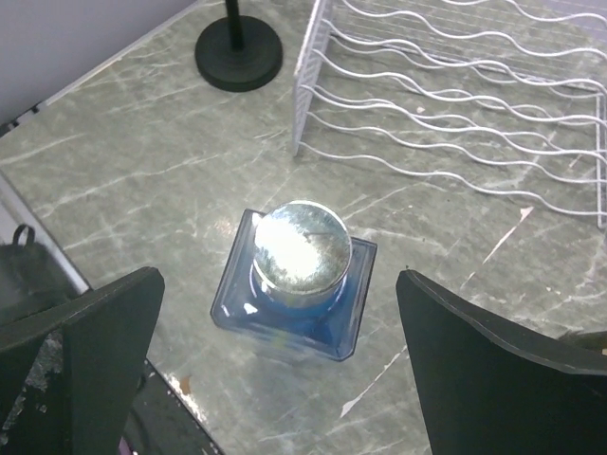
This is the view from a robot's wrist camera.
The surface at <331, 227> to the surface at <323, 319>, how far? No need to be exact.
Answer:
about 0.04 m
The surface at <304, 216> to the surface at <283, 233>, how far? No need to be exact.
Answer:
about 0.01 m
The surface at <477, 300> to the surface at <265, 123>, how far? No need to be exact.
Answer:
about 0.32 m
